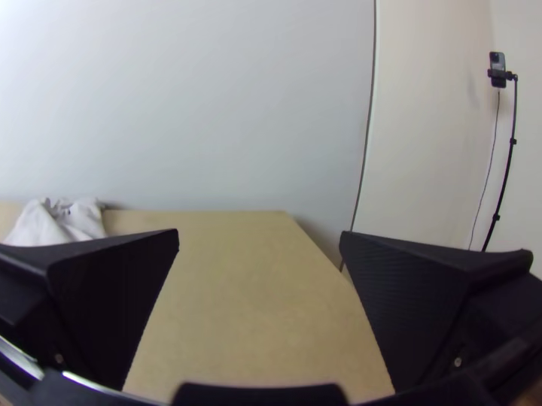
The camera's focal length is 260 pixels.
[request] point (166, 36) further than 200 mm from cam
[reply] Yes.
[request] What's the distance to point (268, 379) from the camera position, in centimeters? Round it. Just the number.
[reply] 21
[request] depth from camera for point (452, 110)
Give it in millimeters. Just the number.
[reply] 781
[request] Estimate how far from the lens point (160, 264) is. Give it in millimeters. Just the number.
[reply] 90
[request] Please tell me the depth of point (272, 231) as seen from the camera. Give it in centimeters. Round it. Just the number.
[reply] 52
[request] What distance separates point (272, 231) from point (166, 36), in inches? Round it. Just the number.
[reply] 19
